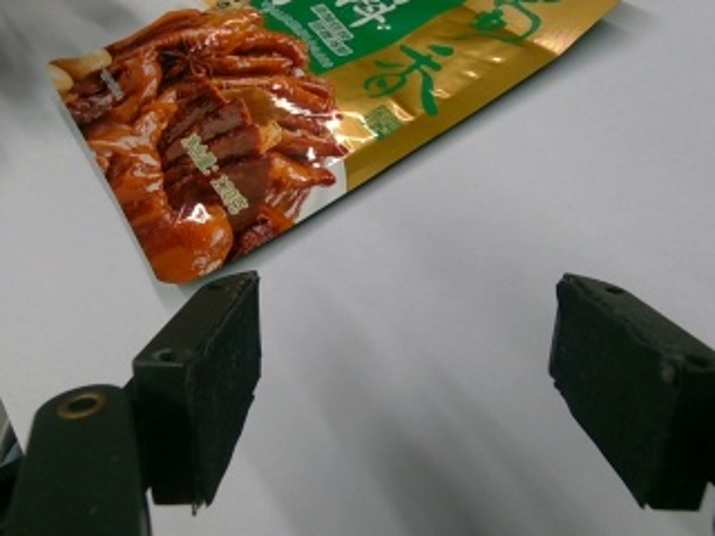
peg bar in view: no
